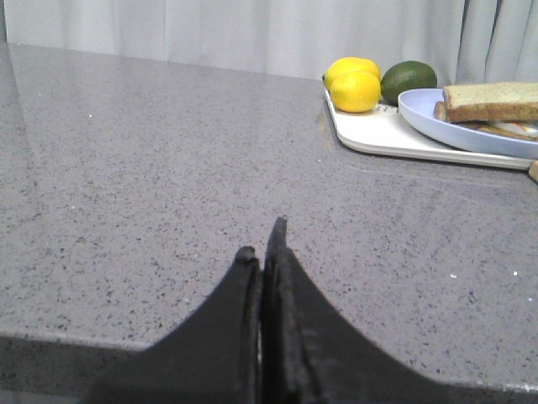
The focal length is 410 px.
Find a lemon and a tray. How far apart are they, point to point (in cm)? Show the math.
Lemon: pixel (356, 90), depth ~ 53.7 cm
Tray: pixel (380, 130), depth ~ 50.9 cm
Offset across the image ~ 6.1 cm
Depth offset = 53.7 - 50.9 = 2.8 cm
Distance = sqrt(offset across the image**2 + depth offset**2) = sqrt(6.1**2 + 2.8**2) = 6.7 cm
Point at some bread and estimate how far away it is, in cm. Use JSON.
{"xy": [507, 100], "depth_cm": 46.1}
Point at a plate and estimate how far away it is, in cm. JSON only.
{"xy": [493, 143], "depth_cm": 42.3}
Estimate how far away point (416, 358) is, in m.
0.20
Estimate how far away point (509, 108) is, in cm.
45.2
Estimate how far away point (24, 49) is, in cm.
73.0
